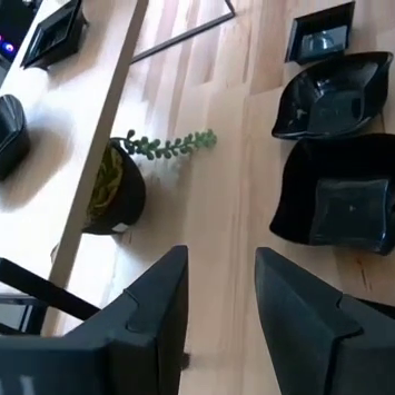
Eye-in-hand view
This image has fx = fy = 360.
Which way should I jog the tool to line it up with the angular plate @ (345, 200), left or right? I'd say right.
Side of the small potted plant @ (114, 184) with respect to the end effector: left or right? That's left.
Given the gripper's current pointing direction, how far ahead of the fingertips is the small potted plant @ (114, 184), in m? 0.247 m along the approach axis.
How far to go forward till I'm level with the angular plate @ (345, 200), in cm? Something like 17.4 cm.
